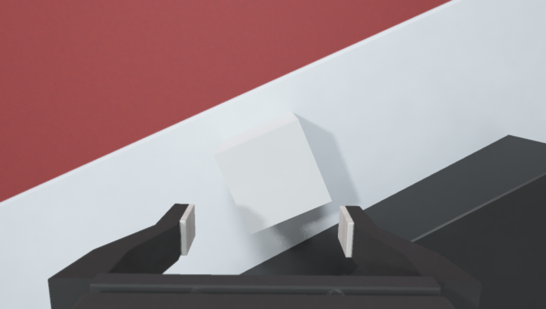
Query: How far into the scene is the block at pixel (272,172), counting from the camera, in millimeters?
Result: Roughly 202 millimeters.
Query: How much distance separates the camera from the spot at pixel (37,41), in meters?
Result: About 0.879 meters.
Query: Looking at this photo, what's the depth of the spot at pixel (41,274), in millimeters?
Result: Roughly 258 millimeters from the viewpoint.
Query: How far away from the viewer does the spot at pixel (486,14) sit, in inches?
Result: Its depth is about 9.3 inches.
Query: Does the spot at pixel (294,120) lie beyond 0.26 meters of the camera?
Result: no
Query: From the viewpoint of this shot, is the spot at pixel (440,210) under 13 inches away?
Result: yes
